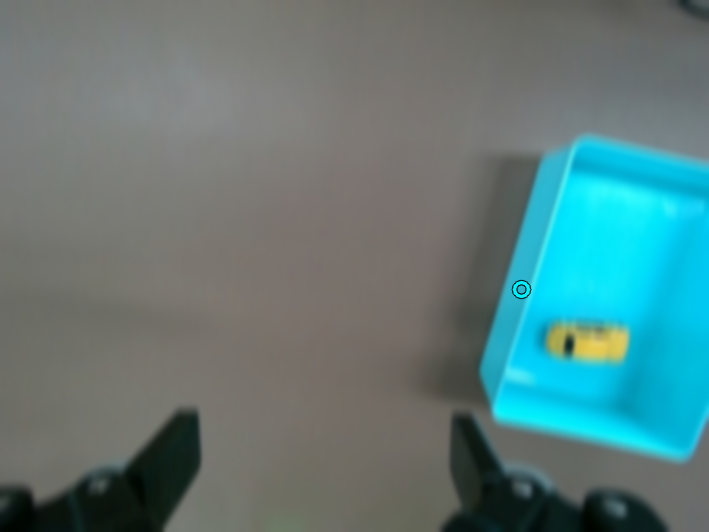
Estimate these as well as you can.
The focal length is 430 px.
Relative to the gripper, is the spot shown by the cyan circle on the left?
No
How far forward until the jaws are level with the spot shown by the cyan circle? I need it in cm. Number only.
31.1
